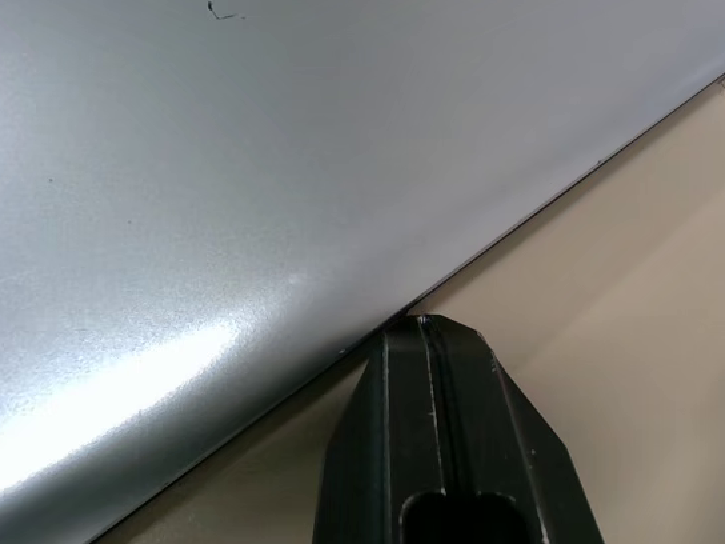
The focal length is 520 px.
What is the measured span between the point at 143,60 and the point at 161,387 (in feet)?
0.173

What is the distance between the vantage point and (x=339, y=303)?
3.31 inches

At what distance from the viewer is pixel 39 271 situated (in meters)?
0.076

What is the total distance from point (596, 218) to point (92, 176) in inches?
3.91

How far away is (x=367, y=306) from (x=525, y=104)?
51mm

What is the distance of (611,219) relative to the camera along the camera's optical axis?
11.7 centimetres

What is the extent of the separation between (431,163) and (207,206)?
0.127ft

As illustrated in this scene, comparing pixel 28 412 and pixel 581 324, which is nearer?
pixel 28 412

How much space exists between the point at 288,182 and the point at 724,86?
127 millimetres

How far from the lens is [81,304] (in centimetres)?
7.6

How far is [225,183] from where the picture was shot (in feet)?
0.279

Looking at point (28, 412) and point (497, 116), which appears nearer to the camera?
point (28, 412)

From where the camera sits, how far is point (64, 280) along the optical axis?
77 mm

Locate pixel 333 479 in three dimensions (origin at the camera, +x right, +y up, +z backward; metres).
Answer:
(-0.003, -0.025, -0.063)

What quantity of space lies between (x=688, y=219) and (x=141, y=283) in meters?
0.121

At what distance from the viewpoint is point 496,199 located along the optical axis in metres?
0.096

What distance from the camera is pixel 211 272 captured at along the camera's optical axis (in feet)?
0.266

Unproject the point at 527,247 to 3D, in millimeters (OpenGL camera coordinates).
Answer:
(34, 5, -108)

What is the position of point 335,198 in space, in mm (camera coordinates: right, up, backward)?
(-5, 12, -88)

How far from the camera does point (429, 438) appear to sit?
0.064 m

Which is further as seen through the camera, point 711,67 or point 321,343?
point 711,67
